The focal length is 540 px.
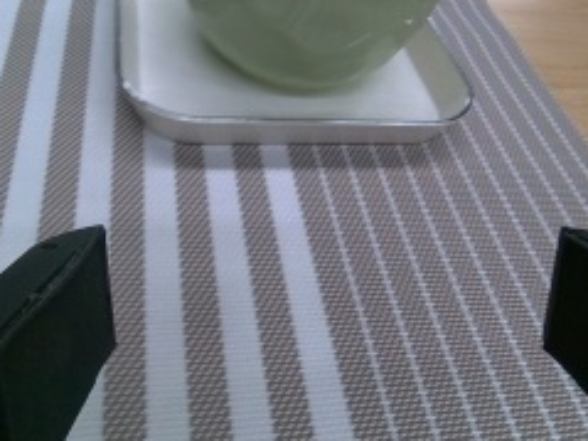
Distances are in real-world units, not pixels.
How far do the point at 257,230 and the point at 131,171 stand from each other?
52 millimetres

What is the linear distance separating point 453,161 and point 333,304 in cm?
9.6

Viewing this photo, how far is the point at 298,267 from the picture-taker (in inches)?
7.18

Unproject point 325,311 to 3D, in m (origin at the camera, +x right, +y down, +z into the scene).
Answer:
(0.010, 0.029, 0.173)

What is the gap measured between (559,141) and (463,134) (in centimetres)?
5.0

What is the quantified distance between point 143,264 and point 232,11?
97 mm

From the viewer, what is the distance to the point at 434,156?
9.15 inches

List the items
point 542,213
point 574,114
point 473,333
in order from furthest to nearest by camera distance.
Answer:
point 574,114 > point 542,213 > point 473,333

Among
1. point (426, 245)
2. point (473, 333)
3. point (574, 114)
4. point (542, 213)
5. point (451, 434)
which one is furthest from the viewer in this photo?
point (574, 114)

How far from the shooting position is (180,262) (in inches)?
6.86

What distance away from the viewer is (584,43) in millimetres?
327

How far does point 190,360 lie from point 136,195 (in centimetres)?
6.5

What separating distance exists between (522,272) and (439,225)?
35 millimetres

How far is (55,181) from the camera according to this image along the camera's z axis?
0.186m

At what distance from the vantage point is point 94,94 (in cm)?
21.7

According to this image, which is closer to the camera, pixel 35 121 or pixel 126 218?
pixel 126 218

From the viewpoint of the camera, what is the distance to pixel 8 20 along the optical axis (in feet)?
0.778

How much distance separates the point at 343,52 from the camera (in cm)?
20.3

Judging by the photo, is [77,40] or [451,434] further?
[77,40]

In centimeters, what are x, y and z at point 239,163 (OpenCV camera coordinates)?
(-2.1, -2.2, 20.8)

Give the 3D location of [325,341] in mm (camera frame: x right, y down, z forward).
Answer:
(10, 38, 166)

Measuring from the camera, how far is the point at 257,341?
0.162m

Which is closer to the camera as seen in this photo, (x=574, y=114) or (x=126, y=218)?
(x=126, y=218)
